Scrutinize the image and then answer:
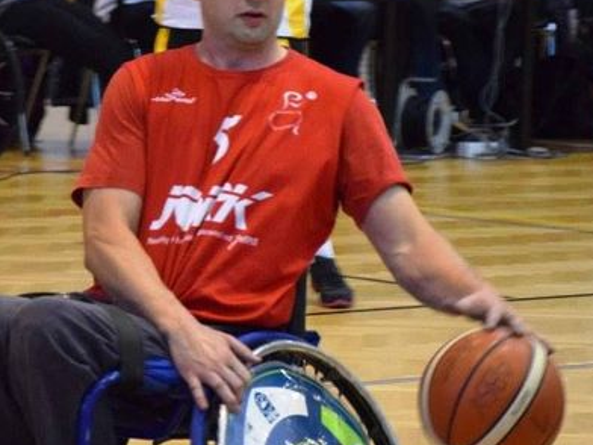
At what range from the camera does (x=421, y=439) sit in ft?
21.7

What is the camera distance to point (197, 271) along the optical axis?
4601mm

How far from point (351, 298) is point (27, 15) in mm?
5047

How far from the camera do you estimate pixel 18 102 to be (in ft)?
44.2

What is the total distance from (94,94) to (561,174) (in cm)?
290

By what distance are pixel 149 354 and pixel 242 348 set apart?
0.48ft

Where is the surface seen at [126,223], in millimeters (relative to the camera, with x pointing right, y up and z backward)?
(-235, -1, -4608)

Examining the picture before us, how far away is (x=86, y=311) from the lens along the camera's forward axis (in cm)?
425

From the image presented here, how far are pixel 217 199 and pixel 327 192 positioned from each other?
0.18 m

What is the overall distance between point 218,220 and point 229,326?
0.48ft

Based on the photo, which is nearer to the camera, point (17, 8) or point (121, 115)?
point (121, 115)

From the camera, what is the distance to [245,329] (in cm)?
461

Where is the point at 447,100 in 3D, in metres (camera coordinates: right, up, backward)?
(0.65, 0.52, -14.35)

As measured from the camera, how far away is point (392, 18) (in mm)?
13711

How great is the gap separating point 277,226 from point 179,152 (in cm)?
19

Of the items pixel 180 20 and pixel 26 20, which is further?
pixel 26 20

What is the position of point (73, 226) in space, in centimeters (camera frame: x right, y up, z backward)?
(-72, -1, -1076)

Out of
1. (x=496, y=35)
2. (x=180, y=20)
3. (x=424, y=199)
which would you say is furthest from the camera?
(x=496, y=35)

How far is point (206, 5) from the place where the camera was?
4765mm

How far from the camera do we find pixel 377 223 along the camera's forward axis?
186 inches

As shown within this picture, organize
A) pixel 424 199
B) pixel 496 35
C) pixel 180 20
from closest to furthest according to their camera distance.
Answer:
pixel 180 20, pixel 424 199, pixel 496 35

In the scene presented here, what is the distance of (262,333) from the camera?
174 inches

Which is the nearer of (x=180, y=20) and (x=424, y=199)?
(x=180, y=20)
